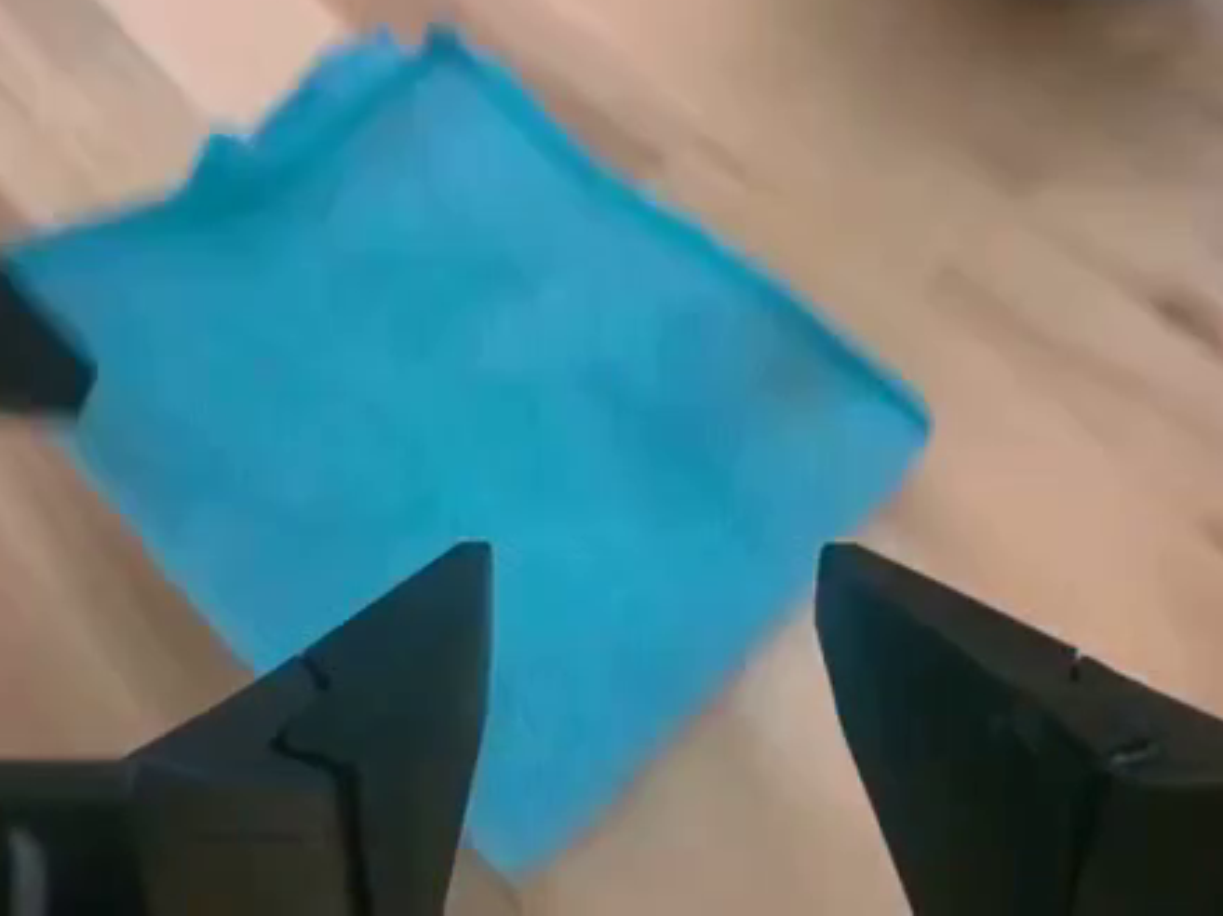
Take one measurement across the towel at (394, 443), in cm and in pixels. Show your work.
Physical size ≈ 12.9 cm
Edge pixels: (230, 643), (614, 178)
Apparent size = √((614 − 230)² + (643 − 178)²) = 603 px
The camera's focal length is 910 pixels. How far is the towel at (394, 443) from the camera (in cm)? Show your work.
Distance = focal length × physical size ÷ apparent size = 910 × 12.9 ÷ 603 = 19.5 cm
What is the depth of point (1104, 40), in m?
0.217
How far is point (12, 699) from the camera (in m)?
0.177
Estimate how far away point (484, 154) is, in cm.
21.4
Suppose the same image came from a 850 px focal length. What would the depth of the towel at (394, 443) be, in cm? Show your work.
Distance = focal length × physical size ÷ apparent size = 850 × 12.9 ÷ 603 = 18.2 cm
